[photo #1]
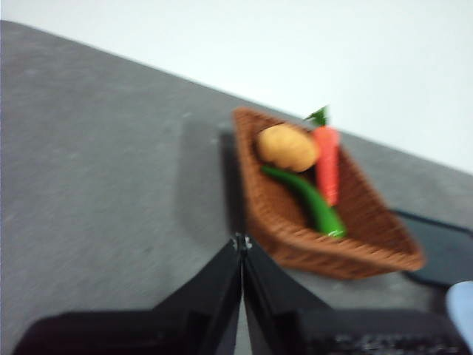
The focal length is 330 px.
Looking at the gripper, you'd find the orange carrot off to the right in this shot.
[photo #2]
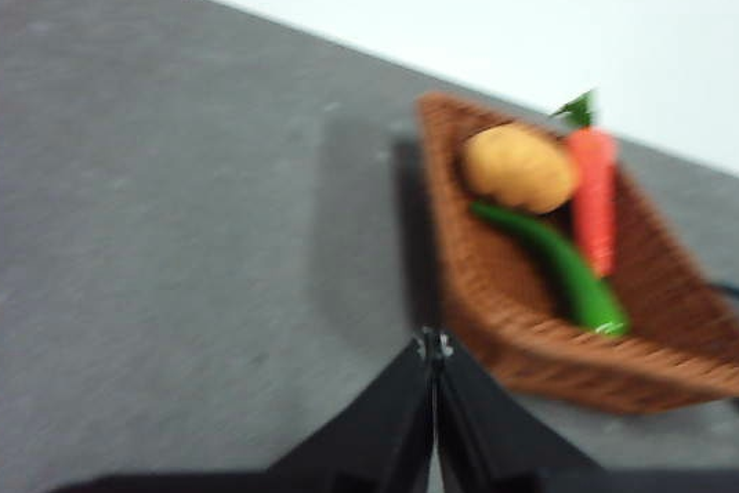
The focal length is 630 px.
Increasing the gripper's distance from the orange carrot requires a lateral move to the left.
